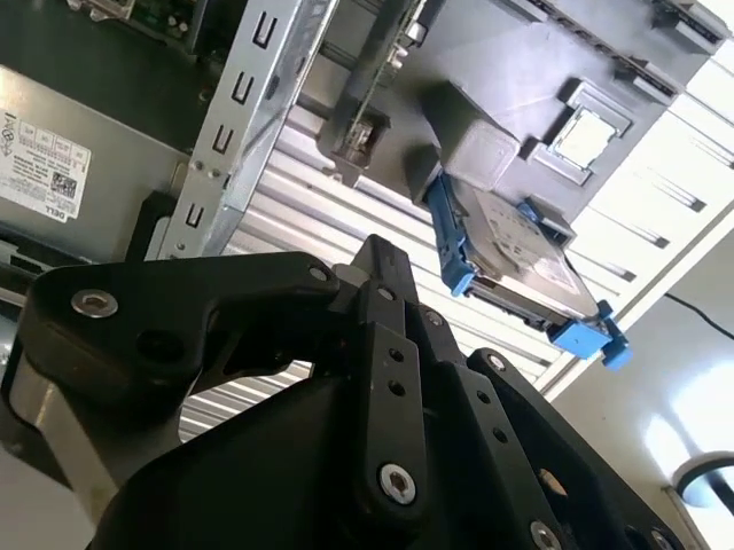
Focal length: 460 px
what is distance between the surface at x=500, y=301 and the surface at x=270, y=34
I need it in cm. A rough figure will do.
In the real scene, the surface at x=500, y=301 and the surface at x=270, y=34 are separated by 17 cm, point to point.
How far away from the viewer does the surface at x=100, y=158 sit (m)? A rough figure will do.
The surface at x=100, y=158 lies at roughly 0.20 m from the camera.
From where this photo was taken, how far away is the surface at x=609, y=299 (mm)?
The distance from the camera to the surface at x=609, y=299 is 428 mm.
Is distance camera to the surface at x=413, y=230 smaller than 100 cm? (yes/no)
yes
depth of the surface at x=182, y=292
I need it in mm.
The surface at x=182, y=292 has a depth from the camera of 83 mm.
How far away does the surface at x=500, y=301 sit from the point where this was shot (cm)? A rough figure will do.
The surface at x=500, y=301 is at a depth of 24 cm.
